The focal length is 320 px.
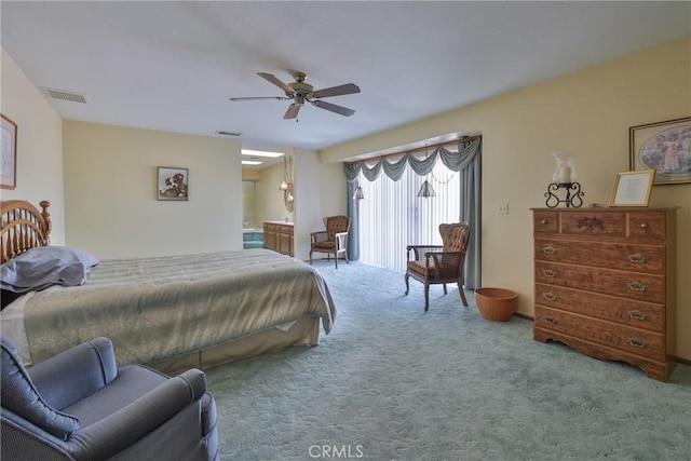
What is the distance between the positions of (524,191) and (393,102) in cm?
182

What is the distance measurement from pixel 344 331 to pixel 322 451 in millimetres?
1569

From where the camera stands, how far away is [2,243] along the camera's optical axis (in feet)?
7.93

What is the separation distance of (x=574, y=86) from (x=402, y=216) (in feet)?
10.7

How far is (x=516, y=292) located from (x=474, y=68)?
7.91ft

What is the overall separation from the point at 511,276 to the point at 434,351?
155cm

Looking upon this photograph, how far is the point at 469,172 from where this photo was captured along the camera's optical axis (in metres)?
4.39

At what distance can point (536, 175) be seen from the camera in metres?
3.44

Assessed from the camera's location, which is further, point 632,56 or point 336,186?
point 336,186

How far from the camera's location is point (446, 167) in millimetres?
4934

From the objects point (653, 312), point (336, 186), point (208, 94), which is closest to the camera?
point (653, 312)

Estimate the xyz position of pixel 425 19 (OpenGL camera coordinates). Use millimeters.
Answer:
(543, 1422, -2189)

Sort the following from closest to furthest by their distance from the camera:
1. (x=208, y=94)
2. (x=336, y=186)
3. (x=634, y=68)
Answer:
(x=634, y=68)
(x=208, y=94)
(x=336, y=186)

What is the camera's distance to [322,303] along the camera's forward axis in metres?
2.88

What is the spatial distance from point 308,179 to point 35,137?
4.37 meters

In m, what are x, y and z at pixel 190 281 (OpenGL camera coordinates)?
(-1.19, -0.39, -2.50)

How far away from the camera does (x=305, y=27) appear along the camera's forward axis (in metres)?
2.27

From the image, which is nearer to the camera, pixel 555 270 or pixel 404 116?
pixel 555 270

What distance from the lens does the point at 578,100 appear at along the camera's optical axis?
10.1ft

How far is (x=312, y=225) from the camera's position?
281 inches

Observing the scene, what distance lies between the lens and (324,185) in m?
7.20

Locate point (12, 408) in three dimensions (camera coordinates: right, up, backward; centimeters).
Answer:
(-96, -51, -93)

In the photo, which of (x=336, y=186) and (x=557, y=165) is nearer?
(x=557, y=165)
